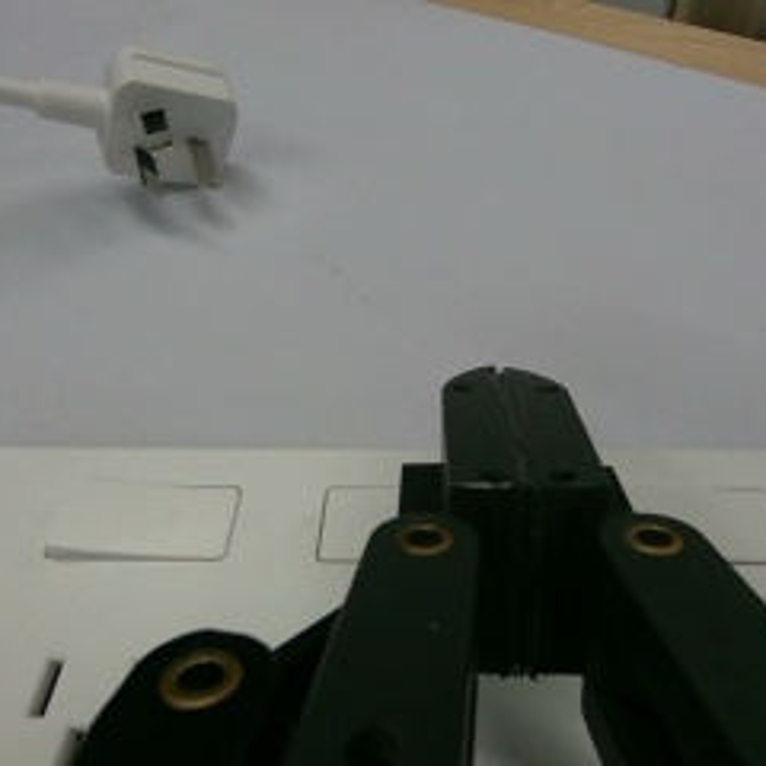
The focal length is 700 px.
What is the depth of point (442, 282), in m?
0.19
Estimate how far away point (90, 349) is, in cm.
17.5
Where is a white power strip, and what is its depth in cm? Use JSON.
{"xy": [52, 556], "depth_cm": 10.9}
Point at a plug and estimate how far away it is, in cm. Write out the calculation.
Pixel: (164, 132)
Opposite edges: (108, 115), (235, 129)
Size in the image = sqrt((235 - 108)**2 + (129 - 115)**2) = 128 px
Real size ~ 3.5 cm
Depth = focal length * real size / size in the image = 700 * 3.5 / 128 = 19.1 cm
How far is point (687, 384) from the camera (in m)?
0.16
